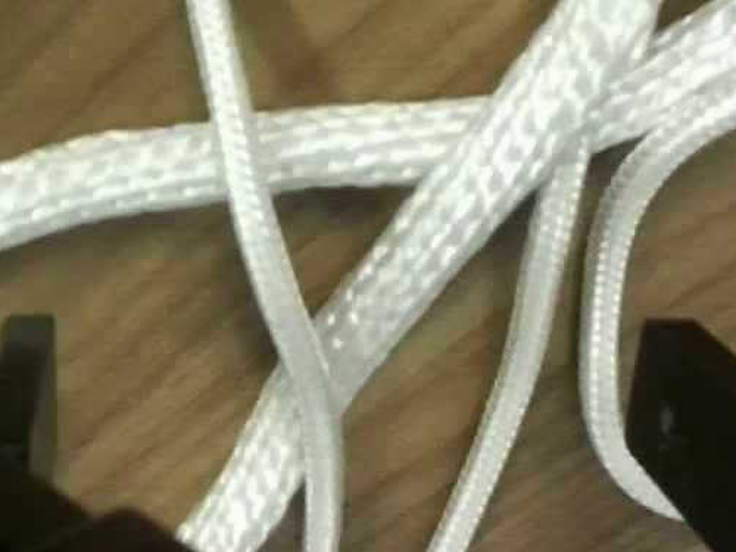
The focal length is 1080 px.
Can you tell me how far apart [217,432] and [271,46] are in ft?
0.237

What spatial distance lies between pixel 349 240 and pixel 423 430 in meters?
0.040

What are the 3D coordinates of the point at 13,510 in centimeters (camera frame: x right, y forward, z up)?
(-3.4, 10.2, -2.3)

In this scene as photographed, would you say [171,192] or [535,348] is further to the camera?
[535,348]

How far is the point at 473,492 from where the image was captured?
0.693ft

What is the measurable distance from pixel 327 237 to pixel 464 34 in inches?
1.63

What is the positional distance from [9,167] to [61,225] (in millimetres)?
13

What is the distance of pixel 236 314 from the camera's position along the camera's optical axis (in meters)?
0.194

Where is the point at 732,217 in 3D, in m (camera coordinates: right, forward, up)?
(0.062, 0.204, 0.011)

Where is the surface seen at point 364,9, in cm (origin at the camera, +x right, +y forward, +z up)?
(-0.1, 18.0, 4.4)

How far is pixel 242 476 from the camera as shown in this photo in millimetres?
201

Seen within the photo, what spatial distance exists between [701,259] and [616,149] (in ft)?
0.086

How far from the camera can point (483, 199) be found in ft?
0.591

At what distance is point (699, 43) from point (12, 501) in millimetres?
134

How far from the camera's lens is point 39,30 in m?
0.171

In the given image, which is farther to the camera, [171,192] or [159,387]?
[159,387]

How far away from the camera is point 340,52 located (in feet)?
0.597

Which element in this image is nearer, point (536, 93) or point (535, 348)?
point (536, 93)

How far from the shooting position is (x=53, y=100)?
0.574 feet

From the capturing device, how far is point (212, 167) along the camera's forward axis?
176mm

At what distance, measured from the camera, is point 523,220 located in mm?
197
